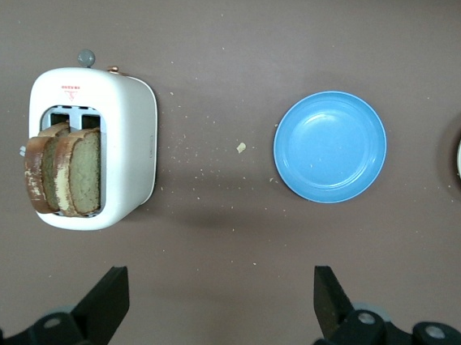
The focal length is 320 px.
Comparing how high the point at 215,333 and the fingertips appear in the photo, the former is lower.
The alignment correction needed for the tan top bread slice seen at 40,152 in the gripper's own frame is 22.1 centimetres left and 4.7 centimetres up.
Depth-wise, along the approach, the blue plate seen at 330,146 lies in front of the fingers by 40.9 centimetres.
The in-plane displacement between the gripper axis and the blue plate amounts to 16.9 centimetres right and 4.1 centimetres up.
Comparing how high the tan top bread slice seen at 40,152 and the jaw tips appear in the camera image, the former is higher.
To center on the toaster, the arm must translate left.
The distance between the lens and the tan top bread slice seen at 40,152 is 35.7 centimetres.
